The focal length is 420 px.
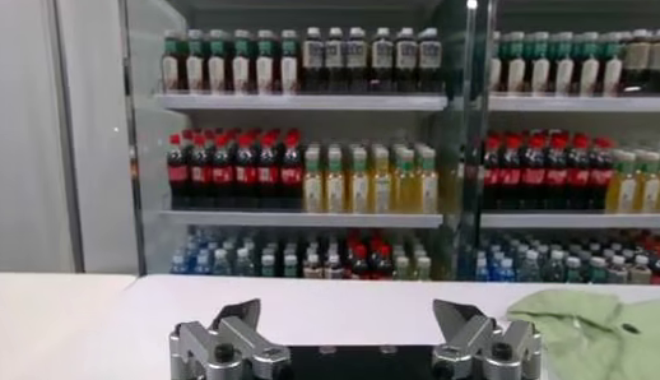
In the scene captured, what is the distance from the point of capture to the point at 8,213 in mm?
1922

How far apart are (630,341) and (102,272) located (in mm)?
2113

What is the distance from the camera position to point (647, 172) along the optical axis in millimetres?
1305

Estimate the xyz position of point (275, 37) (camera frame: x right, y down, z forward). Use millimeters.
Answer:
(-164, -460, 1280)

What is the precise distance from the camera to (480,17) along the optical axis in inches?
44.97

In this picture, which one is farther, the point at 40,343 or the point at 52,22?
the point at 52,22

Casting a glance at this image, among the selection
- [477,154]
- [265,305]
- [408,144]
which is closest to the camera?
[265,305]

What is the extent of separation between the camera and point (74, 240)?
1.912m

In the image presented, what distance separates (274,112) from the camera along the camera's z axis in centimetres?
156.9

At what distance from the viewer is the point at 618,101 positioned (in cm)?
126.5

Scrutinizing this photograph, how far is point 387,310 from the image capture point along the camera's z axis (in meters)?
0.517

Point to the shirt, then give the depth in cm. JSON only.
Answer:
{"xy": [642, 348], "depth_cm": 38.0}

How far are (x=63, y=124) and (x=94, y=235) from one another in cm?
51.9

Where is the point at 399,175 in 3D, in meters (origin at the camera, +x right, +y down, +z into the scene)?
(0.220, -0.046, 1.327)

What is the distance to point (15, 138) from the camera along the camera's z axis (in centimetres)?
186.0

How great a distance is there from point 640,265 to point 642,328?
115.4cm

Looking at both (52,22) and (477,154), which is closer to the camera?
(477,154)

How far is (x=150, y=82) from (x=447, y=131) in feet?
3.039
